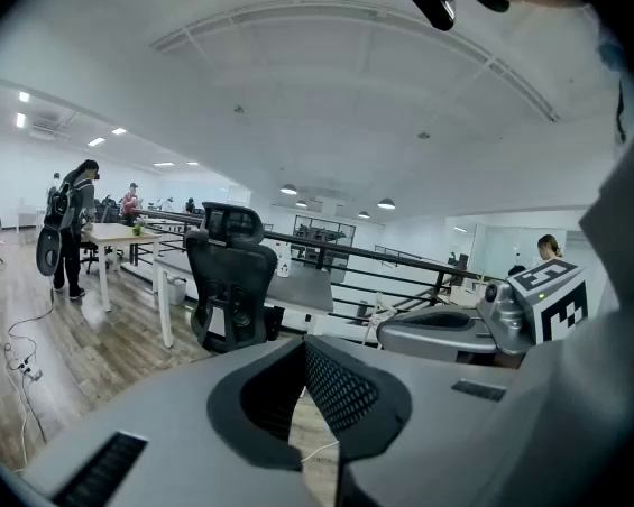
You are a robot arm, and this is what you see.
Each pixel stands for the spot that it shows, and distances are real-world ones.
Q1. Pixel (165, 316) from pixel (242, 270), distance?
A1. ~85.7 cm

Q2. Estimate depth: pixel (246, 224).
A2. ~68.2 cm

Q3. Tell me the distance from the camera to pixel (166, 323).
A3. ~92.5 cm

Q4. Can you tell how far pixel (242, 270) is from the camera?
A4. ~73.5 cm

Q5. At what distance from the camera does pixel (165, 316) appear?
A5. ~91.5 cm

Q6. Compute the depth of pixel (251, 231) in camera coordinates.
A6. ~69.6 cm

